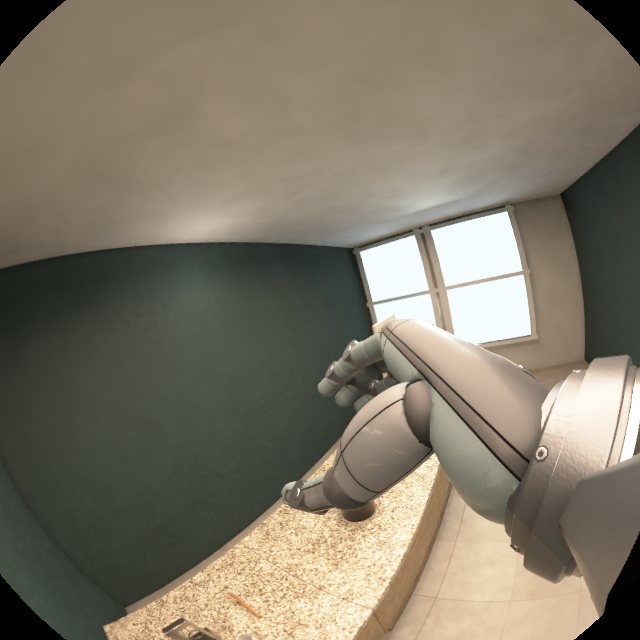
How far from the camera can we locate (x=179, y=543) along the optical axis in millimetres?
1182

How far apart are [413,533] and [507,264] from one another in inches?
145.67

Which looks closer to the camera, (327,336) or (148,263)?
(148,263)

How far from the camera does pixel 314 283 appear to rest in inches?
128.42

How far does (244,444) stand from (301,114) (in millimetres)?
2421

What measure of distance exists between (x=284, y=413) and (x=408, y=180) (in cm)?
251.5

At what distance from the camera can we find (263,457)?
211.9 cm

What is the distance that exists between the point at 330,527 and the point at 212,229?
2144mm

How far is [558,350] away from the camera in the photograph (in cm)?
264.9

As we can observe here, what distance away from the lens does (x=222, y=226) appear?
5.887 feet

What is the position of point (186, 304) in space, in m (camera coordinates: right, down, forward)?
(-1.086, -0.126, 1.800)

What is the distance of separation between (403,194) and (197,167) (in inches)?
71.75

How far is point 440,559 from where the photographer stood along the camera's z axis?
98.4cm

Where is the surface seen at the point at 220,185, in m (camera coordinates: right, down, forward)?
(-0.568, -0.768, 1.182)

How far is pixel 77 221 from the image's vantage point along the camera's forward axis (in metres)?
0.799

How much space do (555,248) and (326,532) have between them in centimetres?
443.3

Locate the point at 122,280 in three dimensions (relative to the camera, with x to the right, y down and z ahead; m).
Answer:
(-1.436, -0.287, 1.372)

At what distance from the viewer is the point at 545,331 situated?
2.765 meters

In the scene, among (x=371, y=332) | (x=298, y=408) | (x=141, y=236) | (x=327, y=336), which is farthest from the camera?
(x=371, y=332)

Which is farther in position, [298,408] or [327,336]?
[327,336]

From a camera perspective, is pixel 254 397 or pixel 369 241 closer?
pixel 254 397

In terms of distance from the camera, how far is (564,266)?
94.06 inches

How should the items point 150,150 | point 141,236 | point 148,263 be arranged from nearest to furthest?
point 150,150 → point 141,236 → point 148,263
